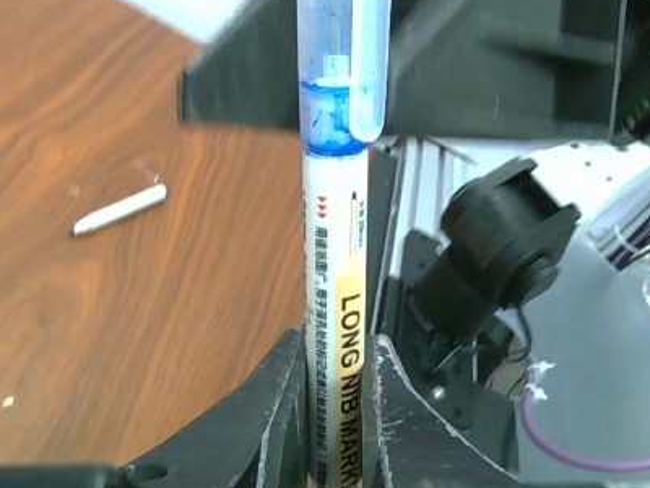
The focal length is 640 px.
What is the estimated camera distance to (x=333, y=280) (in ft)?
0.363

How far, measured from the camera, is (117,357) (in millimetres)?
377

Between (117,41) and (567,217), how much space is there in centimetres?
43.0

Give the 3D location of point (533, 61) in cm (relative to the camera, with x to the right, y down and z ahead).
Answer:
(5.3, -4.6, 15.5)

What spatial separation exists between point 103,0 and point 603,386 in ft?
1.995

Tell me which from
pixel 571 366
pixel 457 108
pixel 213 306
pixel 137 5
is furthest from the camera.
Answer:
pixel 137 5

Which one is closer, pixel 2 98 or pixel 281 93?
pixel 281 93

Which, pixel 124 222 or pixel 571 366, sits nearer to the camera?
pixel 124 222

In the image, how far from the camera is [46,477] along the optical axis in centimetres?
3.5

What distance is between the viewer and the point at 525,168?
1.439 feet

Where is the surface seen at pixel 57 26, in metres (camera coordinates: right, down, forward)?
(-0.232, -0.189, 0.567)

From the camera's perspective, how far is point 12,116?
46.8 centimetres

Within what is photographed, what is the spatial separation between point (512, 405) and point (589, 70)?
0.388 metres

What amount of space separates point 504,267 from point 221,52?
302 mm

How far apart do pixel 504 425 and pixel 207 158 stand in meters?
0.323

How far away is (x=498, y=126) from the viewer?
0.147 m

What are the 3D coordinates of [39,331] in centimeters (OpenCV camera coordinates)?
(-15.9, 4.9, 36.5)

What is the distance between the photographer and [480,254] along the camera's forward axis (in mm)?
431

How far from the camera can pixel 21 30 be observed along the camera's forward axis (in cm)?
54.1

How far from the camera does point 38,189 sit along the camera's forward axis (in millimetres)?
435

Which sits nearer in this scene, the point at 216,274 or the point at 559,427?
the point at 216,274

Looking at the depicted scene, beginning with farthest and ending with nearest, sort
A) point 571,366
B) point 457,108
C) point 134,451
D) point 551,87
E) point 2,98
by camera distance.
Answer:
point 571,366
point 2,98
point 134,451
point 551,87
point 457,108

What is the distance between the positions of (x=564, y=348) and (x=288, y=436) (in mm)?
548
